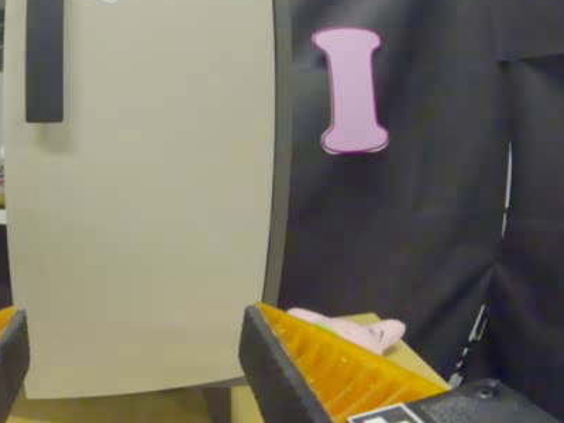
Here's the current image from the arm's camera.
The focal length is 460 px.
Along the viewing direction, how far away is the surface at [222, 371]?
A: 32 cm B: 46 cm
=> B
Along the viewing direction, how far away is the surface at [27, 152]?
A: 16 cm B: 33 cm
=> B
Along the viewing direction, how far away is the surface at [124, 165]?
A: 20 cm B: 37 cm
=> B
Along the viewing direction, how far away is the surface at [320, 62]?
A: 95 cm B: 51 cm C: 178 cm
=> A
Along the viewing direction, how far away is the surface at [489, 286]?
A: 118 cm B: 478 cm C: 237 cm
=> A
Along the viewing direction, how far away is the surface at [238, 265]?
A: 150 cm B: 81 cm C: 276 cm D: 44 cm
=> D
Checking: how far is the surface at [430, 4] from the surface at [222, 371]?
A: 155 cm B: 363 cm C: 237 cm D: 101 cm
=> D
